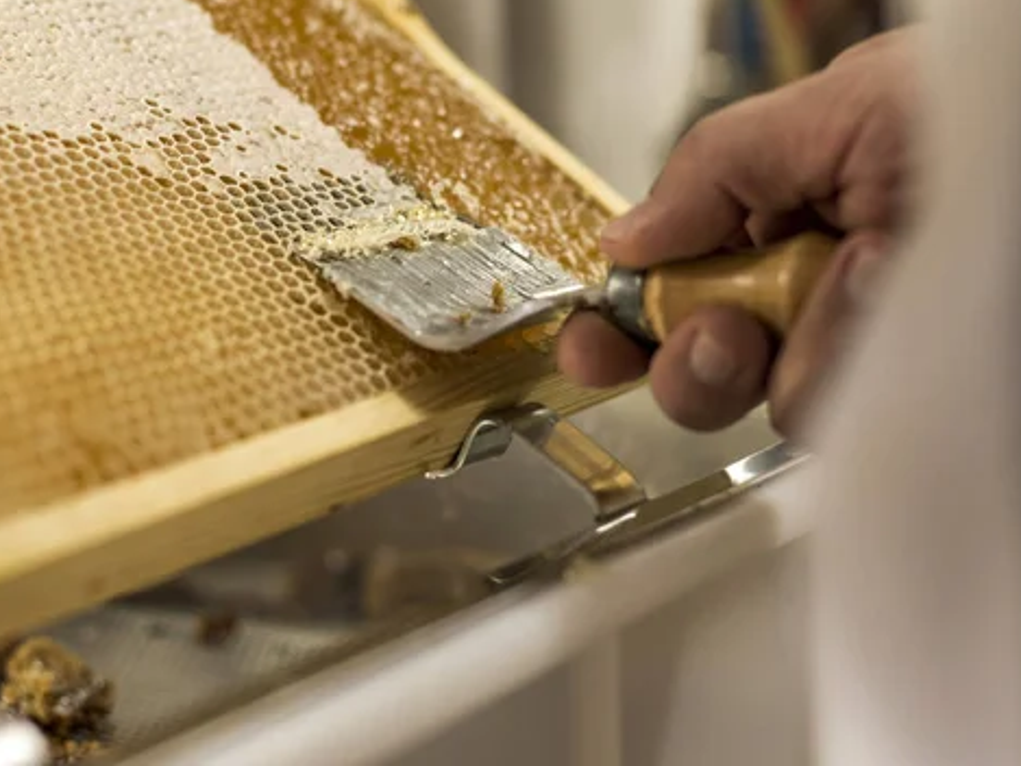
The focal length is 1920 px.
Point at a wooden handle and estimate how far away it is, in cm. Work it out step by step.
Position in the image: (739, 283)
Edges: (643, 303), (830, 260)
Size in the image = √((830 − 643)² + (303 − 260)²) = 192 px
True size ≈ 5.9 cm
Depth = focal length × true size ÷ size in the image = 1920 × 5.9 ÷ 192 = 59.0 cm
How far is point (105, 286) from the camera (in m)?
0.613
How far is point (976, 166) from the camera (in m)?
0.402
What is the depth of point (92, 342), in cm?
59.5
